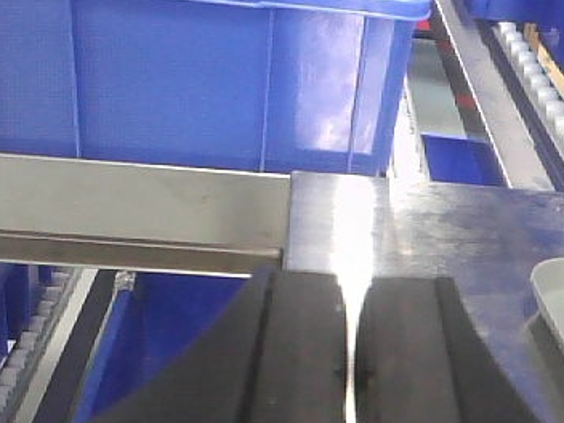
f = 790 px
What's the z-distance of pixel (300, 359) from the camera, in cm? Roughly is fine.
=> 10 centimetres.
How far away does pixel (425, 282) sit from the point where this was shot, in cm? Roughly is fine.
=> 12 centimetres.
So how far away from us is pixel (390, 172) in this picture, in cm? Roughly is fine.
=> 66 centimetres.
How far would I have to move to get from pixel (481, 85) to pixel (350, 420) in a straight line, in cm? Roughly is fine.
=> 71 centimetres.
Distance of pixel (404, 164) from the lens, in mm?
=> 679 millimetres.
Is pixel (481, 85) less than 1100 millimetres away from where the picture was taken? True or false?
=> True.
